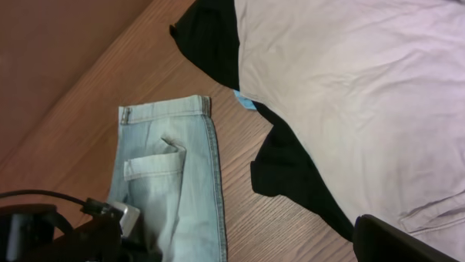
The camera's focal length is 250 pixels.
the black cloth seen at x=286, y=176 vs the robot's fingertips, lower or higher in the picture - Higher.
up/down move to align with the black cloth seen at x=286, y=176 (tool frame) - 12 centimetres down.
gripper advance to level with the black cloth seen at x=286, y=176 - 22 centimetres.
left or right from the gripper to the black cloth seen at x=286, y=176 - Right.
